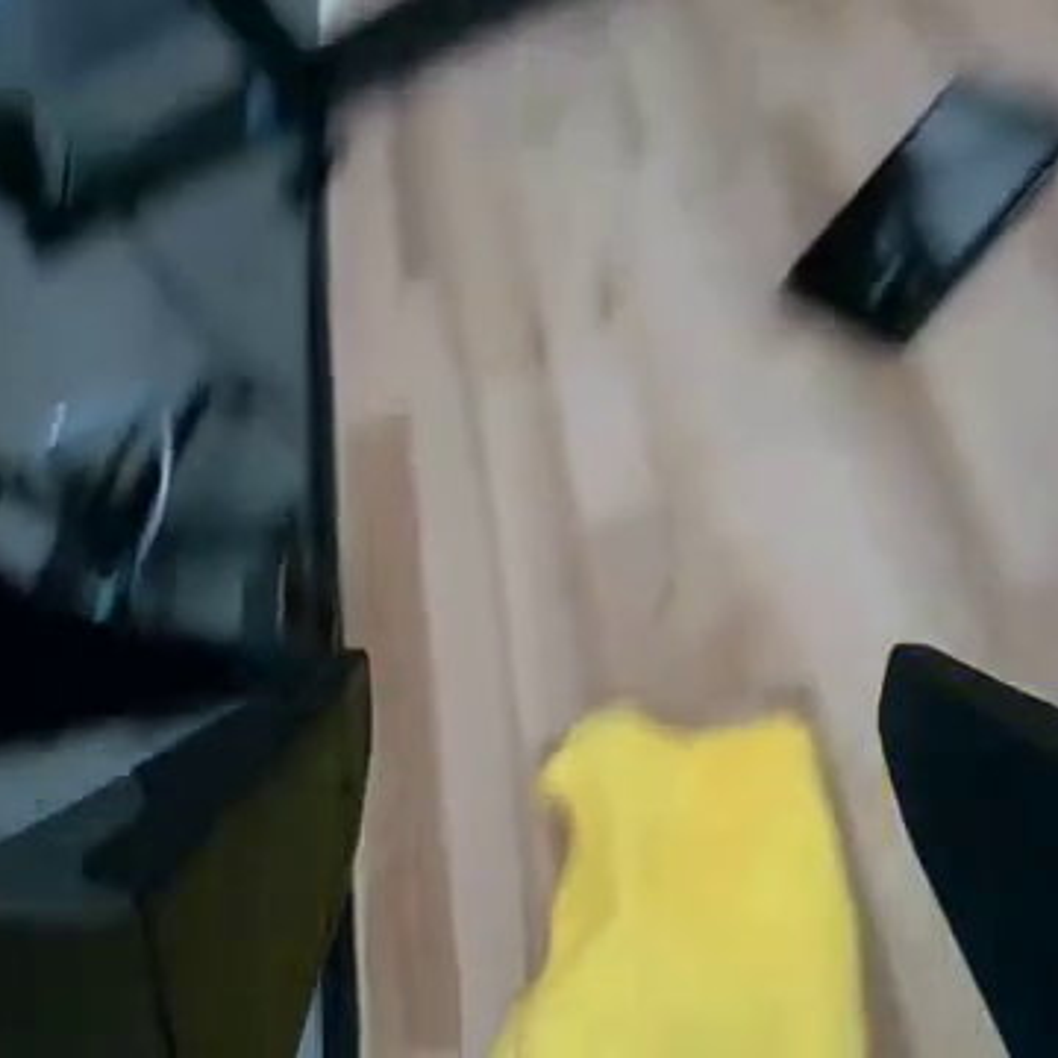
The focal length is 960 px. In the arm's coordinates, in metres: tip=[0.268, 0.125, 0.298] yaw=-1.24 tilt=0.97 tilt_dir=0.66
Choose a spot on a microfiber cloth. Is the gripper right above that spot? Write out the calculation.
Microfiber cloth: at (706, 924)
Where the gripper would land: (934, 976)
Error right in the image ≈ -0.074 m
Error up in the image ≈ 0.017 m
Image right, in the arm's axes = (cos(yaw), sin(yaw)) = (cos(-1.24), sin(-1.24)) = (0.325, -0.946)
Image up, in the arm's axes = (-sin(yaw), cos(yaw)) = (0.946, 0.325)
Move = error right × image right + error up × image up = -0.074 × (0.325, -0.946) + 0.017 × (0.946, 0.325) = (-0.008, 0.076) m
New position = tip + move = (0.268, 0.125) + (-0.008, 0.076) = (0.260, 0.201) m
Length of the move = √((-0.008)² + 0.076²) = 0.076 m
Lined up (within 0.02 m)? 0.076 ≥ 0.02, so no
